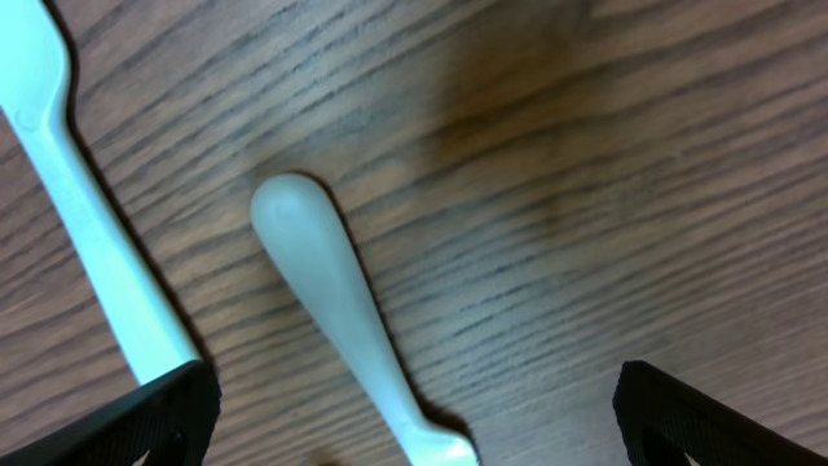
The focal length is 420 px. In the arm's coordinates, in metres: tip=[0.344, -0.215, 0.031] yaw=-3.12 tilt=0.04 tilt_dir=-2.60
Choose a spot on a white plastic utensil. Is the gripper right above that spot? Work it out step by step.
White plastic utensil: at (298, 225)
Going straight down, the gripper lands at: (406, 296)
Error right in the picture ≈ -0.030 m
Error up in the picture ≈ 0.026 m
Picture right, in the arm's axes = (cos(yaw), sin(yaw)) = (cos(-3.12), sin(-3.12)) = (-1.000, -0.022)
Picture up, in the arm's axes = (-sin(yaw), cos(yaw)) = (0.022, -1.000)
Move = error right × picture right + error up × picture up = -0.030 × (-1.000, -0.022) + 0.026 × (0.022, -1.000) = (0.031, -0.025) m
Target = tip + move = (0.344, -0.215) + (0.031, -0.025) = (0.375, -0.240) m
Distance to move = √(0.031² + (-0.025)²) = 0.040 m
Lined up (within 0.02 m)? 0.040 ≥ 0.02, so no
